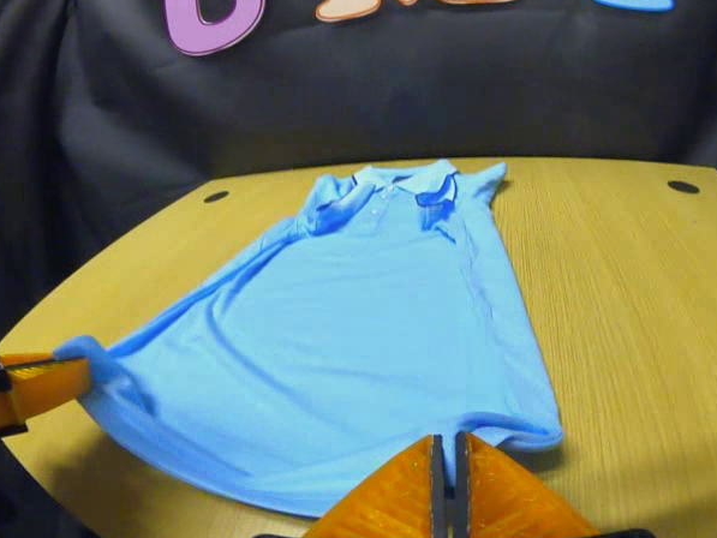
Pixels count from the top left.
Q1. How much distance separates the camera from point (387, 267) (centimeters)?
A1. Approximately 38.1 cm

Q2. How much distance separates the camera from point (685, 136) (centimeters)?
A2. Approximately 48.9 cm

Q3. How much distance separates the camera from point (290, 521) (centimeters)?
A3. Approximately 17.0 cm

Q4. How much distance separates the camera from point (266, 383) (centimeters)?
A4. Approximately 27.3 cm

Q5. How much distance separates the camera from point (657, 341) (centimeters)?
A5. Approximately 21.2 cm

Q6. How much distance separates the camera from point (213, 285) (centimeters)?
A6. Approximately 40.1 cm

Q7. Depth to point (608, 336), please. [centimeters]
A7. Approximately 23.2 cm

